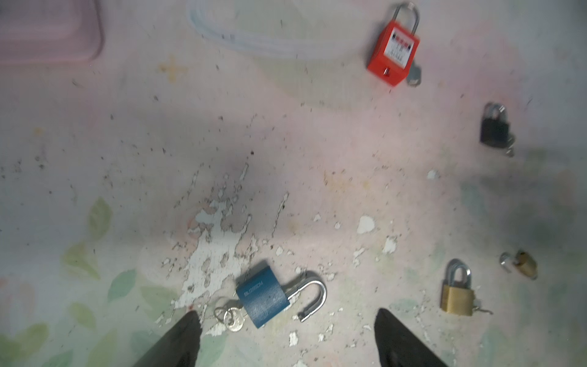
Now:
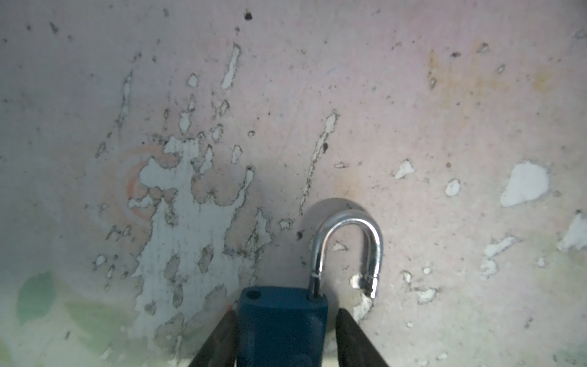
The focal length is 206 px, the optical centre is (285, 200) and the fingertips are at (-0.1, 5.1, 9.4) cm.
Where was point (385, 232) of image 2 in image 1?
[310, 245]
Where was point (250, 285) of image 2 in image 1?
[246, 273]
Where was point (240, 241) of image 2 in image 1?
[243, 250]
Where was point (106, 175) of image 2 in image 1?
[177, 216]
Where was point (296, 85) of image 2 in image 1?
[271, 180]
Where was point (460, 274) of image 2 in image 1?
[344, 265]
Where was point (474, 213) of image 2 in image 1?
[347, 237]
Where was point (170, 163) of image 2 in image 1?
[211, 211]
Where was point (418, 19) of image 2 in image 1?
[319, 159]
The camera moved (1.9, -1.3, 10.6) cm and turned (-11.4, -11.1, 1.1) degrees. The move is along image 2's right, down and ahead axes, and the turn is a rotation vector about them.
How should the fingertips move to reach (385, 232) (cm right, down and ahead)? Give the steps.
Match in image 1: (310, 245)
Lens distortion: small
With the camera's turn undone = (310, 245) rotated by (11.4, 11.1, -1.1) degrees = (352, 203)
Disparity in x = 352 − 385 = -33 px
Pixels from centre = 352 − 285 = 67 px
Depth = (focal length × move right − pixels from centre × move ahead) ÷ disparity = (206 × 1.9 − 67 × 10.6) ÷ (-33) = (391.4 − 710.2) ÷ (-33) = -318.8 ÷ (-33) = 9.7 cm
Right of the camera = (x − centre x) × depth ÷ focal length = (385 − 285) × 9.7 ÷ 206 = 4.7 cm
Down from the camera = (y − centre y) × depth ÷ focal length = (232 − 200) × 9.7 ÷ 206 = 1.5 cm
From the fingertips = (right, down, depth) − fingertips = (4.7, 1.5, 9.7) − (-0.1, 5.1, 9.4) = (4.8, -3.6, 0.3) cm
If I closed now, would that point be between the fingertips? no
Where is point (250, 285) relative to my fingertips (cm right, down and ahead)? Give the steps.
Match in image 1: (246, 273)
Lens distortion: small
With the camera's turn undone = (246, 273) rotated by (11.4, 11.1, -1.1) degrees = (288, 229)
Disparity in y = 229 − 285 = -56 px
Pixels from centre = 229 − 200 = 29 px
Depth = (focal length × move down − pixels from centre × move ahead) ÷ disparity = (206 × (-1.3) − 29 × 10.6) ÷ (-56) = (-267.8 − 307.4) ÷ (-56) = -575.2 ÷ (-56) = 10.3 cm
Right of the camera ≈ -1.7 cm
Down from the camera ≈ 4.0 cm
From the fingertips = (right, down, depth) − fingertips = (-1.7, 4.0, 10.3) − (-0.1, 5.1, 9.4) = (-1.6, -1.1, 0.9) cm
If I closed now, would that point be between the fingertips? maybe
